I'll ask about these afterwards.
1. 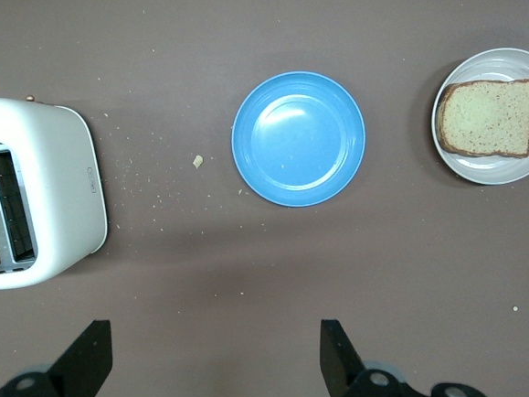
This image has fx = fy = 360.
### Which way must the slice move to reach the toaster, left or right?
left

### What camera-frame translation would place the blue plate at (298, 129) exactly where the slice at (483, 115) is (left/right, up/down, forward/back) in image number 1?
right 27.5 centimetres, up 1.9 centimetres and back 1.6 centimetres

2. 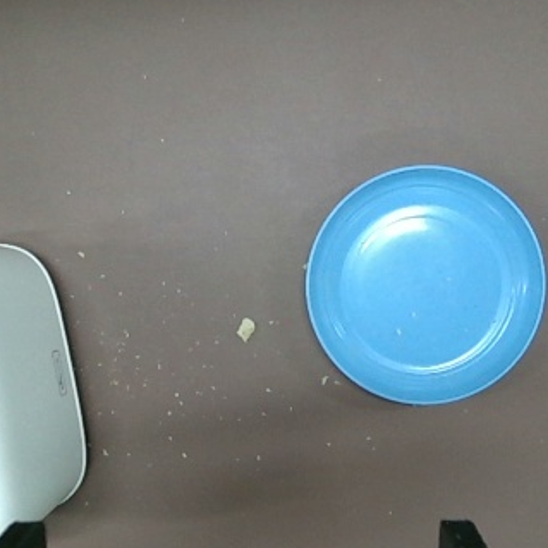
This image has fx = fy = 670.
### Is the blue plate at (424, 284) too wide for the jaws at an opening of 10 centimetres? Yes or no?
yes

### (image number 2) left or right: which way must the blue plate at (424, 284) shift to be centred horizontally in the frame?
left

